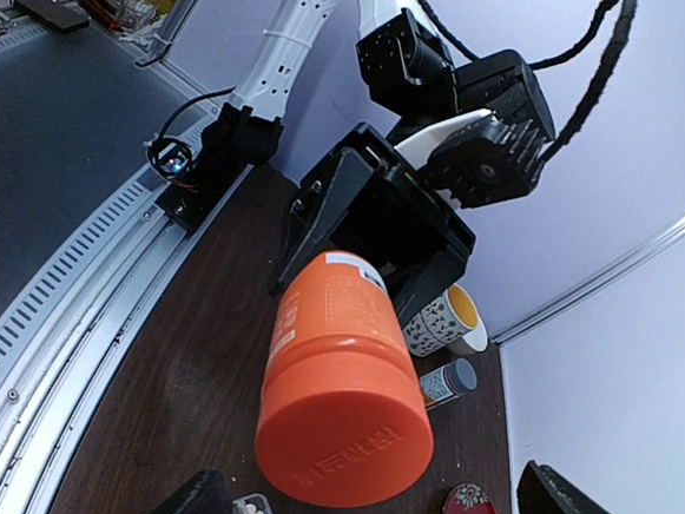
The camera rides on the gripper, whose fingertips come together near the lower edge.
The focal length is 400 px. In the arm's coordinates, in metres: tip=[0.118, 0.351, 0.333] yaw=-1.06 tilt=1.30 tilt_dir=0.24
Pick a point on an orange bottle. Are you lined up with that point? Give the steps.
Orange bottle: pixel (343, 436)
Spot straight below the gripper: (313, 508)
Error right in the picture ~ -0.009 m (measured in the arm's xy plane; from this camera angle, the point appears right of the landing spot)
Error up in the picture ~ 0.015 m
Picture right, in the arm's axes = (cos(yaw), sin(yaw)) = (cos(-1.06), sin(-1.06)) = (0.489, -0.872)
Picture up, in the arm's axes = (-sin(yaw), cos(yaw)) = (0.872, 0.489)
Move = error right * picture right + error up * picture up = -0.009 * (0.489, -0.872) + 0.015 * (0.872, 0.489) = (0.009, 0.015) m
New position = tip + move = (0.118, 0.351) + (0.009, 0.015) = (0.127, 0.366) m
Distance to move = sqrt(0.009**2 + 0.015**2) = 0.017 m
Lined up (within 0.02 m)? 0.017 < 0.02, so yes
